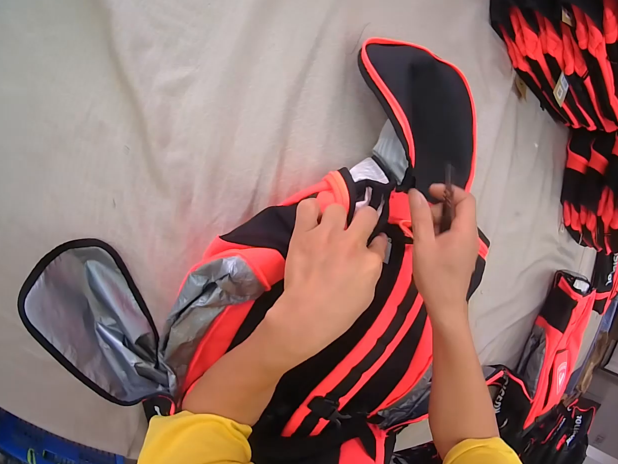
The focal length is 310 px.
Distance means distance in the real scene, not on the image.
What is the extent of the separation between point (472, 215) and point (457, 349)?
14.7cm

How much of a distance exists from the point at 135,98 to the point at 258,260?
0.24m

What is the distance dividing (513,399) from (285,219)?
2.939 feet

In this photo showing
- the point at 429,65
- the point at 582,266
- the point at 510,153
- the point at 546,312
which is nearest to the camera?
the point at 429,65

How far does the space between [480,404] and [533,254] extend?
560 mm

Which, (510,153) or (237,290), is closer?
(237,290)

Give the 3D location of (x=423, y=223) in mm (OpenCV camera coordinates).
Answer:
(118, -8, 300)

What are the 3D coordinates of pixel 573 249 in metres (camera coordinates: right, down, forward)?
(0.909, 0.083, 0.772)

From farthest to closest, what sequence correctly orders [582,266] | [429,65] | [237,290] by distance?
[582,266]
[429,65]
[237,290]

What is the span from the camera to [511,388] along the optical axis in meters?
0.68

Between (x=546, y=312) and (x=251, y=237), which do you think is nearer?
(x=251, y=237)

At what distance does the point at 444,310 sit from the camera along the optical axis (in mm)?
286

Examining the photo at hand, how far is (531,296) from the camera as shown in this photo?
0.69 m

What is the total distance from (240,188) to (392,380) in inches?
14.43

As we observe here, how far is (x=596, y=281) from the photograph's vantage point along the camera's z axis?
3.061 ft

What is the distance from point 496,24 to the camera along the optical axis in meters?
0.47

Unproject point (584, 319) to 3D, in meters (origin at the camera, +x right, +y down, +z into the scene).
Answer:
(1.027, 0.367, 0.778)

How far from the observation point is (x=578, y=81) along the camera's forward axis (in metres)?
0.40

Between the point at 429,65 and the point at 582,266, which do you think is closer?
the point at 429,65

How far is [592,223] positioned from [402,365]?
2.446 ft

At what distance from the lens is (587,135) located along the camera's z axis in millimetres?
588

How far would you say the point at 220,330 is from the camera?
364 mm

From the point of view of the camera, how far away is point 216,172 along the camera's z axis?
1.188 ft
